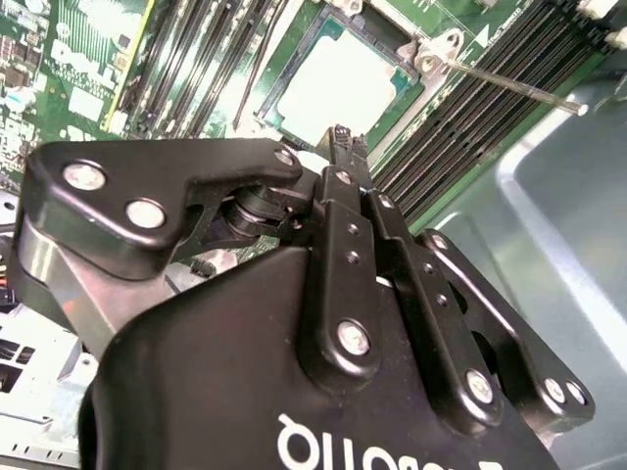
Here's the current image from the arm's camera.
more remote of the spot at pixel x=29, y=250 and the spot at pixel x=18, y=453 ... The spot at pixel x=18, y=453.
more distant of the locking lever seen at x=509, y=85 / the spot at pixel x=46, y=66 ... The spot at pixel x=46, y=66.
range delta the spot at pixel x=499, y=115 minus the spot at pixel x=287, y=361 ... 118 mm.
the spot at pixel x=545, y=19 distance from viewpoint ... 158 mm.
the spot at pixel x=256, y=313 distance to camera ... 71 mm.
